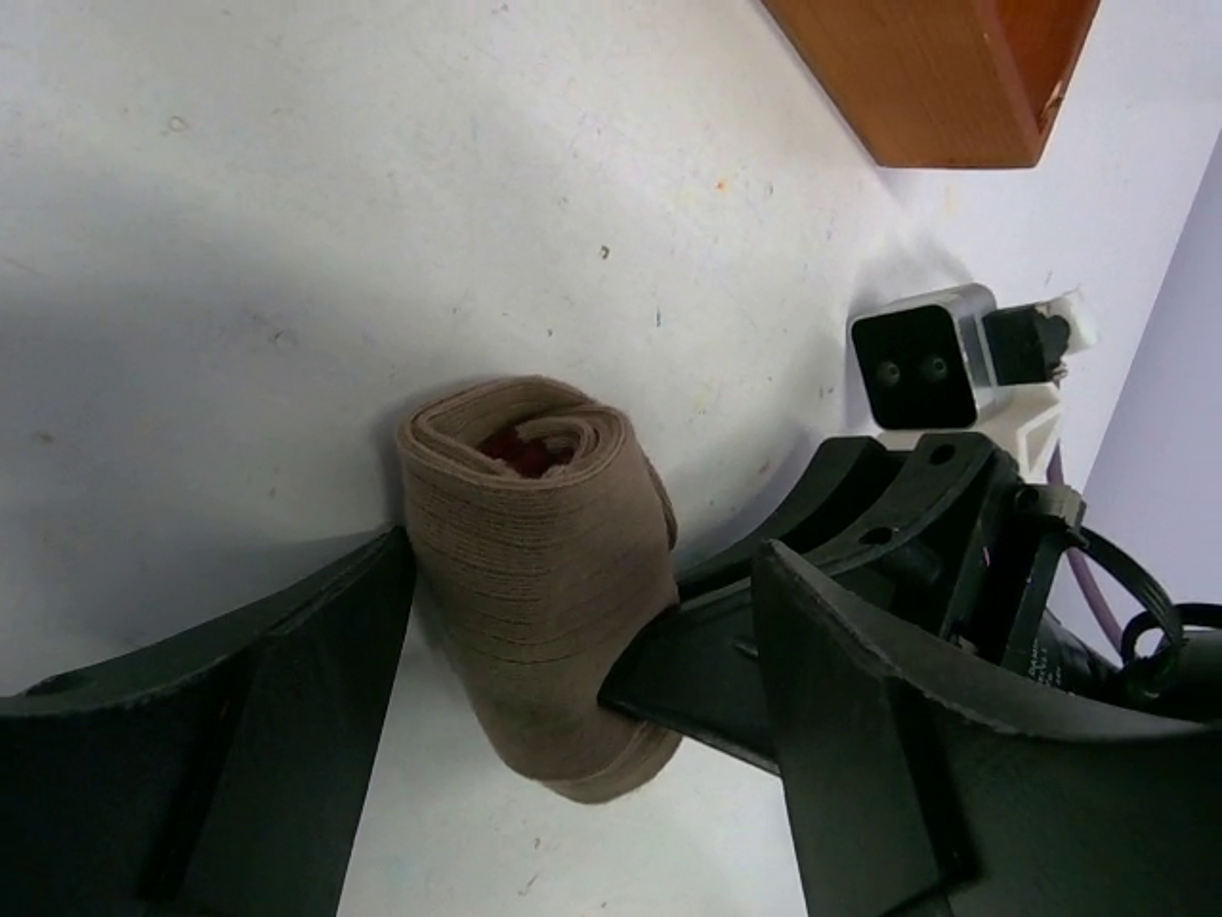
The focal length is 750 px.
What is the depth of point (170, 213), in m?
0.108
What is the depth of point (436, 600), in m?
0.147
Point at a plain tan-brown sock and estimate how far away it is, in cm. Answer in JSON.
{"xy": [545, 568], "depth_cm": 14.0}
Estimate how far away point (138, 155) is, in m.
0.104
